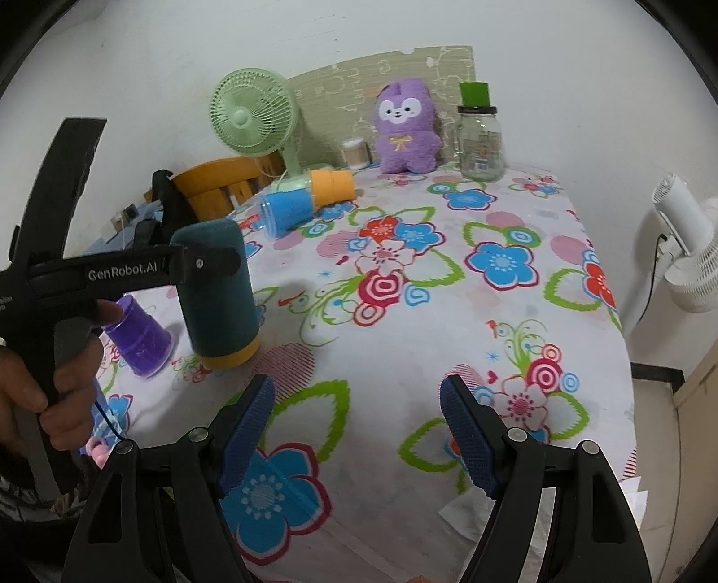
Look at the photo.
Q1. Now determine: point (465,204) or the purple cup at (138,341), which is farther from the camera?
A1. point (465,204)

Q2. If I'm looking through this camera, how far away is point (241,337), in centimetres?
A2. 19.9 cm

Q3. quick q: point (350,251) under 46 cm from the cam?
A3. yes

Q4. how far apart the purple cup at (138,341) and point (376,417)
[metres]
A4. 0.253 m

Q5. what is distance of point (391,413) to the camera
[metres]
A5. 0.172 m

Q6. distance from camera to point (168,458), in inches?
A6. 2.4 in

